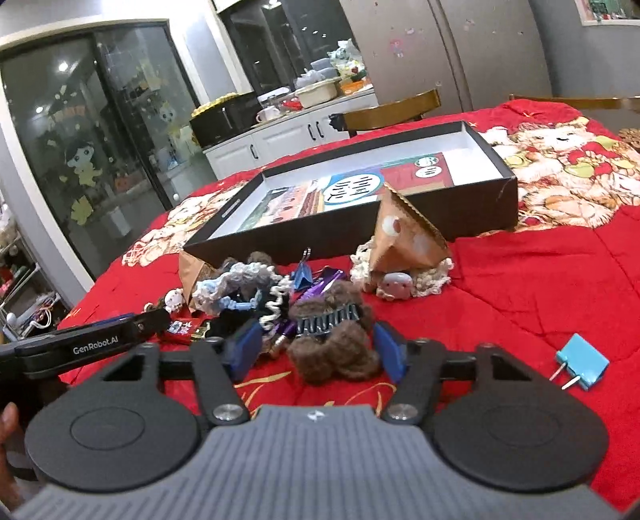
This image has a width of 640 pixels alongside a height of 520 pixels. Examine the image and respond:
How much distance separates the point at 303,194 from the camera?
40.0 cm

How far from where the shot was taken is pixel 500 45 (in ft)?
3.05

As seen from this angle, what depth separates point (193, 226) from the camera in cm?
50.7

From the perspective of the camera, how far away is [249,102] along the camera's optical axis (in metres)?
2.03

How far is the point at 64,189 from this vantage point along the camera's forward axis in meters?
1.19

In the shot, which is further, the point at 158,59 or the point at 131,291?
the point at 158,59

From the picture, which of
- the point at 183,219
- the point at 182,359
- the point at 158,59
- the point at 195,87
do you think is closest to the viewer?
the point at 182,359

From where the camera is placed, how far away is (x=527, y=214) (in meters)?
0.20

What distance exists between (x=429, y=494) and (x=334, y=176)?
0.41 m

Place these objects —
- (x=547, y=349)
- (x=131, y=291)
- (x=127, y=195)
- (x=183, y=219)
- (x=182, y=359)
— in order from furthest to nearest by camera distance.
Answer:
(x=127, y=195)
(x=183, y=219)
(x=131, y=291)
(x=547, y=349)
(x=182, y=359)

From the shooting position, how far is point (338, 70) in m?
1.81

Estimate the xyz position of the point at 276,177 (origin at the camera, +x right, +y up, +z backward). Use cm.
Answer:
(-6.4, 12.2, -46.4)

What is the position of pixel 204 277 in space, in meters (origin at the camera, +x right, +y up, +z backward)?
(-0.101, -0.021, -0.256)

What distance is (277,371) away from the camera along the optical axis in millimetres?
167

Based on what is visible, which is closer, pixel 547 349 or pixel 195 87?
pixel 547 349

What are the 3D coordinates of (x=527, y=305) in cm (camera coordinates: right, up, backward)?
(12.1, -2.9, -13.8)

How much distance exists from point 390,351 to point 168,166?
2280 mm

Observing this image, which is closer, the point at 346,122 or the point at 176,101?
the point at 346,122

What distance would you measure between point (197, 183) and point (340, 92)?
4.298 feet

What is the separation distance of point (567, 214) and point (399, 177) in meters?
0.20

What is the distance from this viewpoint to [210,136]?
2.05 metres

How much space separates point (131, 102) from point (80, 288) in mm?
1344

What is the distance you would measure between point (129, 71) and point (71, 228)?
4.121 feet
